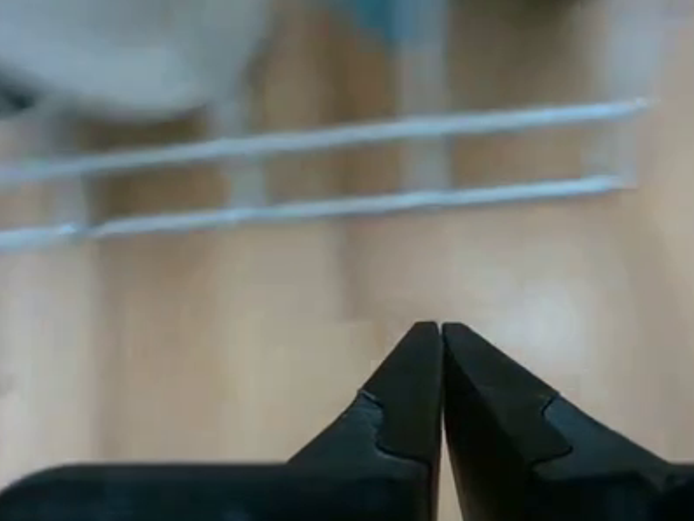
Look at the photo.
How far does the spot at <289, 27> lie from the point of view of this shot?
24.5 centimeters
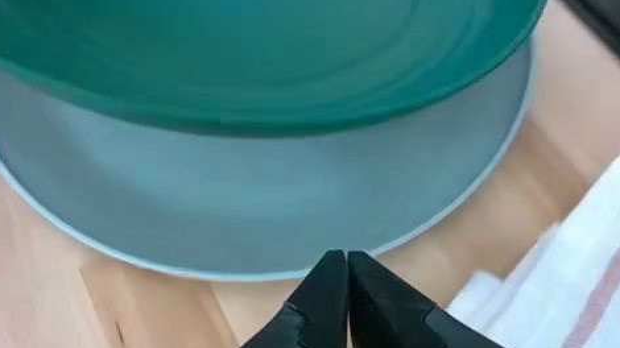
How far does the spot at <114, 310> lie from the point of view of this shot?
16.5 centimeters
